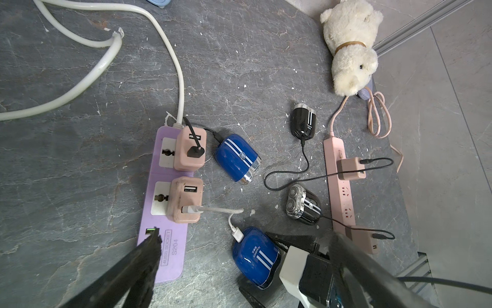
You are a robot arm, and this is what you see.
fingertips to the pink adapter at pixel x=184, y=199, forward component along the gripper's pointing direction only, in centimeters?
6.2 centimeters along the approach axis.
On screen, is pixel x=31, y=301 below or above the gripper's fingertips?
In the frame, pixel x=31, y=301 is below the gripper's fingertips.
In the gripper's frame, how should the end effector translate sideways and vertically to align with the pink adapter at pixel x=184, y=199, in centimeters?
Shift 5.7 centimeters left and 2.7 centimeters down.
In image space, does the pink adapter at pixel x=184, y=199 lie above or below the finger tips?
The pink adapter at pixel x=184, y=199 appears above the finger tips in the camera image.
